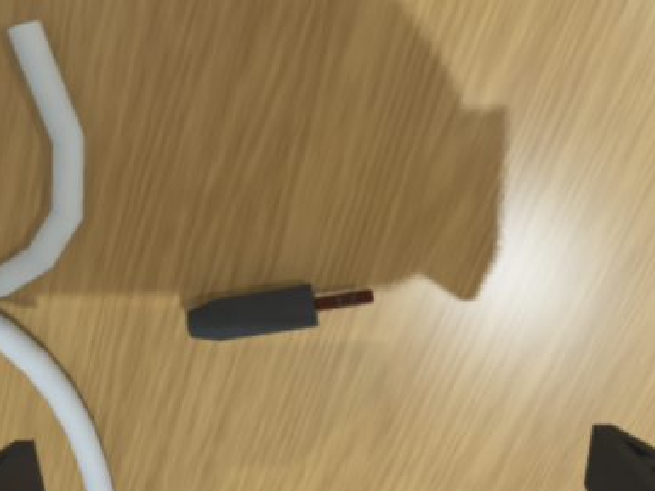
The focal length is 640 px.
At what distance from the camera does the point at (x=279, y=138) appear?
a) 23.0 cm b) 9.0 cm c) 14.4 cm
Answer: c
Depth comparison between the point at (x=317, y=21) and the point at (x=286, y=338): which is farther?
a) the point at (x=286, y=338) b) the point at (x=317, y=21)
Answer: a
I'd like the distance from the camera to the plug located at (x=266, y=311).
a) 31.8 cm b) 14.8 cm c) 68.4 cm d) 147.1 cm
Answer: b
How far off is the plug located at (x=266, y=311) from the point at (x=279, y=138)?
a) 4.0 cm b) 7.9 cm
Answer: a
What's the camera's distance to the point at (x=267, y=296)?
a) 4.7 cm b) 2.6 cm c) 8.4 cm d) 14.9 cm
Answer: d
